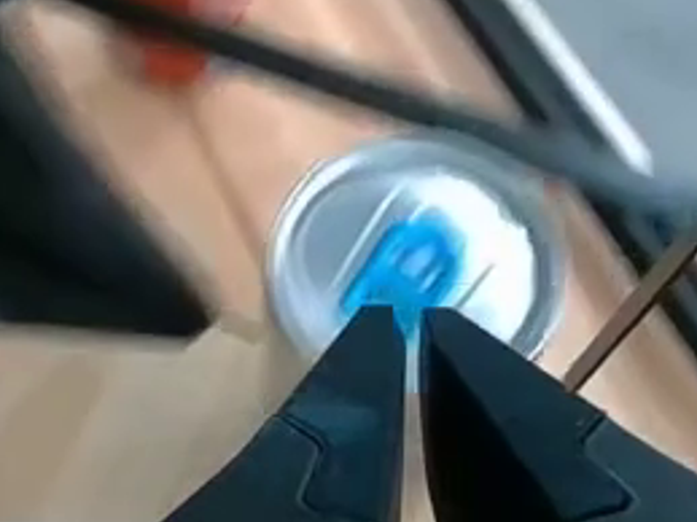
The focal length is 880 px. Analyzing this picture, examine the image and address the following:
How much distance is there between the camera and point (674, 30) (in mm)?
1599

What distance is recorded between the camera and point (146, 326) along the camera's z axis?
16.4 centimetres

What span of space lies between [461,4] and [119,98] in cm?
16.5

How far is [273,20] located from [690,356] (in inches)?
9.28

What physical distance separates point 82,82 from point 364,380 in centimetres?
33.6

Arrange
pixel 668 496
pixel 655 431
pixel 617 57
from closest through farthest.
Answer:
1. pixel 668 496
2. pixel 655 431
3. pixel 617 57

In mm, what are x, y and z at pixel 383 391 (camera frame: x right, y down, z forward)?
(3, 12, 82)

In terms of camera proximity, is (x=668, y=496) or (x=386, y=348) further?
(x=386, y=348)

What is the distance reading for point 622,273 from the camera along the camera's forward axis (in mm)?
365

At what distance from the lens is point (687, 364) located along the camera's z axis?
0.35m

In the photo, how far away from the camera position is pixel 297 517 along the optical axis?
0.06m

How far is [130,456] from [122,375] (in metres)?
0.03

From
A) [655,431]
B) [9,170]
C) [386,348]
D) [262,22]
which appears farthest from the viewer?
[262,22]

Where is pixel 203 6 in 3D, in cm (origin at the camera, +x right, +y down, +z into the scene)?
(-5.8, -10.1, 34.4)

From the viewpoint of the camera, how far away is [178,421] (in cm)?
27.5

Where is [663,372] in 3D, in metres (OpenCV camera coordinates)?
(0.122, 0.043, 0.346)

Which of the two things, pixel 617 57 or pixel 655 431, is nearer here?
pixel 655 431

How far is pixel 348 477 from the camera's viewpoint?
0.219ft

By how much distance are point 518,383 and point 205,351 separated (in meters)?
0.21

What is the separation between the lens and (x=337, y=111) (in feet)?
1.28

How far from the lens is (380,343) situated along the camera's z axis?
9.4cm

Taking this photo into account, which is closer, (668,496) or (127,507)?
(668,496)

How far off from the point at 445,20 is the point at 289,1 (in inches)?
2.99
